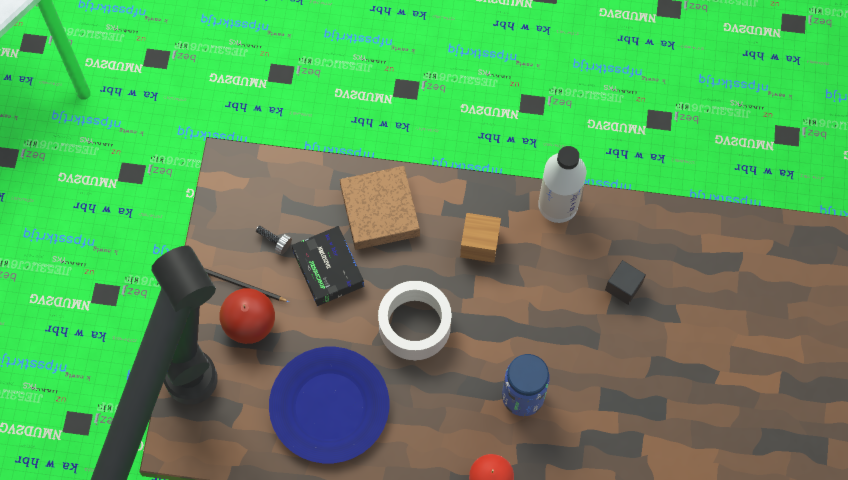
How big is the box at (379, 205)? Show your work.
Real size ≈ 10.8 cm
Edges: (372, 172), (387, 242)
Size in pixels = √((387 − 372)² + (242 − 172)²) = 72 px
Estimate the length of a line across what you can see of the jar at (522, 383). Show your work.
Real size ≈ 5.7 cm
Edges: (504, 380), (546, 389)
Size in pixels = √((546 − 504)² + (389 − 380)²) = 43 px
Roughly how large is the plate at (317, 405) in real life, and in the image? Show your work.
Real size ≈ 16.5 cm
Edges: (269, 405), (388, 405)
Size in pixels = 388 − 269 = 119 px
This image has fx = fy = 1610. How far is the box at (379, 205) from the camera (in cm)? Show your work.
Distance = focal length × real size ÷ size in pixels = 1610 × 10.8 ÷ 72 = 241.5 cm
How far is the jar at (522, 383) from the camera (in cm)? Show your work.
Distance = focal length × real size ÷ size in pixels = 1610 × 5.7 ÷ 43 = 213.4 cm
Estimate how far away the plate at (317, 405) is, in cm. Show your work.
Distance = focal length × real size ÷ size in pixels = 1610 × 16.5 ÷ 119 = 223.2 cm
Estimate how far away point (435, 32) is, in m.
3.452
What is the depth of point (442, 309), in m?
2.253
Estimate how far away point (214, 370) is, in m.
2.236
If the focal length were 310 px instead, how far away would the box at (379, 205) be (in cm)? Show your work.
Distance = focal length × real size ÷ size in pixels = 310 × 10.8 ÷ 72 = 46.5 cm
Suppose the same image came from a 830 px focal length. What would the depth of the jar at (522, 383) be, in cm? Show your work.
Distance = focal length × real size ÷ size in pixels = 830 × 5.7 ÷ 43 = 110.0 cm
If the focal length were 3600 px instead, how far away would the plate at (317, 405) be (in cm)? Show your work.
Distance = focal length × real size ÷ size in pixels = 3600 × 16.5 ÷ 119 = 499.2 cm
